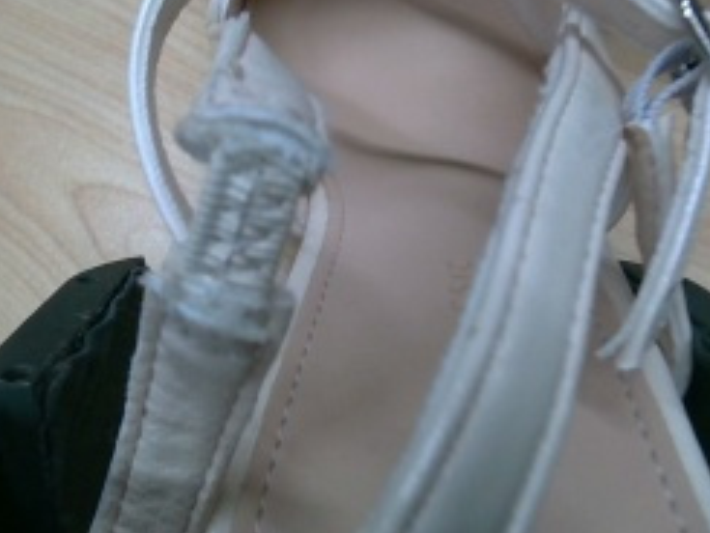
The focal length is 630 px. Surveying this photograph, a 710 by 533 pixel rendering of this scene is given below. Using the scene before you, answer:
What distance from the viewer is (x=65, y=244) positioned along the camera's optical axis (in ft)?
0.471

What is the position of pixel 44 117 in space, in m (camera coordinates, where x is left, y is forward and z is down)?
(0.082, 0.160, -0.039)

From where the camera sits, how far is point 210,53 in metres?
0.168

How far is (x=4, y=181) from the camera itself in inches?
5.97

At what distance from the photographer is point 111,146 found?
15.5cm

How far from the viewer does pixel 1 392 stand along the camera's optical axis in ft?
0.204

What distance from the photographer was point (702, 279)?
137 mm

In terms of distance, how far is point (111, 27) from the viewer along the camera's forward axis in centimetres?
17.4

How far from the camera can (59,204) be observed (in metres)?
0.148

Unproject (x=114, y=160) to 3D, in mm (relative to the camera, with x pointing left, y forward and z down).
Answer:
(60, 154, -27)

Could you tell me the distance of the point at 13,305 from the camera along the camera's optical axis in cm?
13.7
